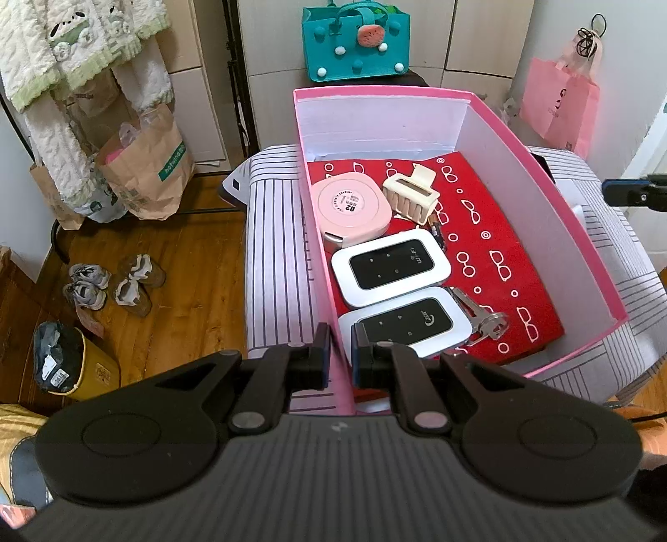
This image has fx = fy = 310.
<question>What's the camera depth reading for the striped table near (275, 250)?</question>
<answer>30.0 centimetres</answer>
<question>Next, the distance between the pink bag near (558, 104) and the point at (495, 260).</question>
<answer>90.5 centimetres</answer>
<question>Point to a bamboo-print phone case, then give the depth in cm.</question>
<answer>I don't see any bamboo-print phone case in this image.</answer>
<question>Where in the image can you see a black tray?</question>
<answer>No black tray in view, so I can't say.</answer>
